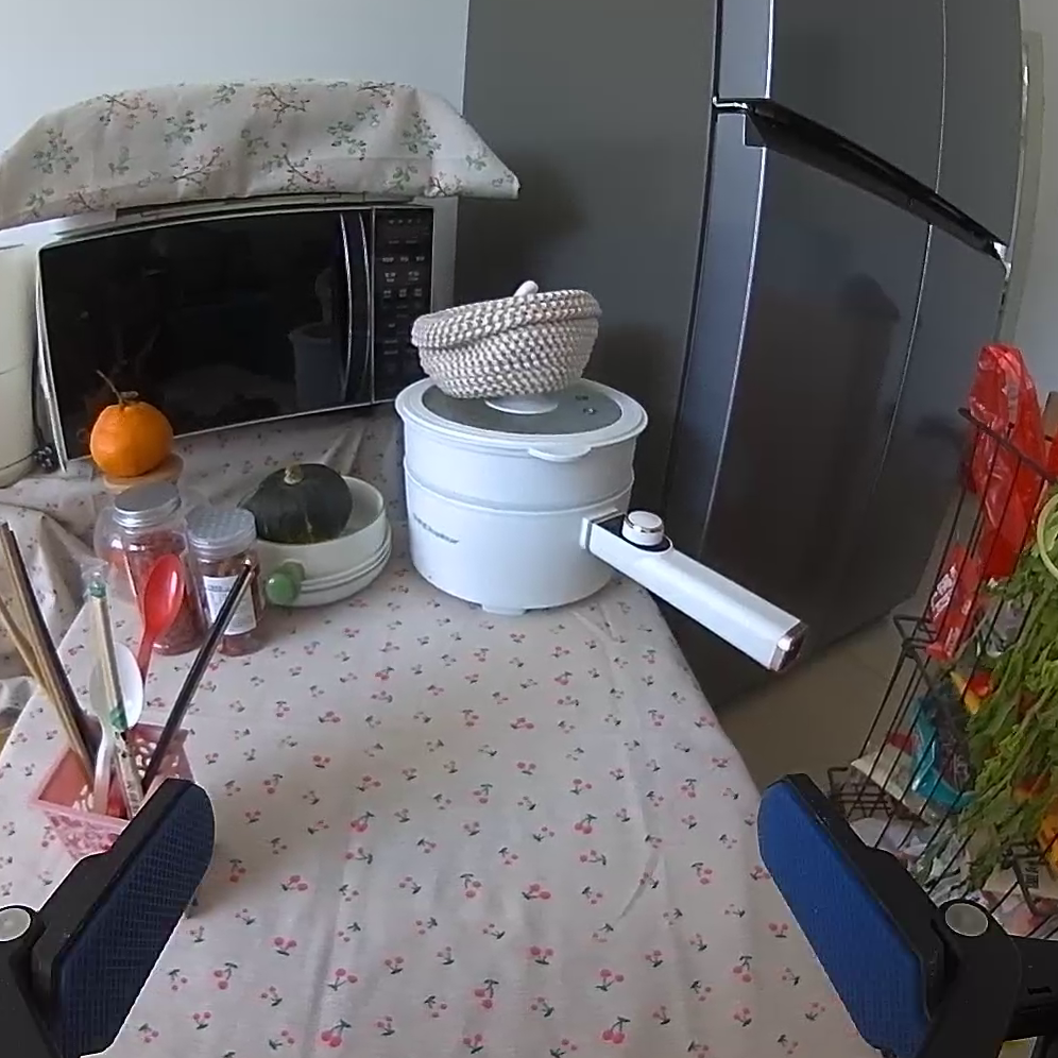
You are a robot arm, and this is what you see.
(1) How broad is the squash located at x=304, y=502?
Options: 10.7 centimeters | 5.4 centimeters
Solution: 10.7 centimeters
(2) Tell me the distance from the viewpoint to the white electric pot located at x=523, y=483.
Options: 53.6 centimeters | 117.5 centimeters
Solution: 53.6 centimeters
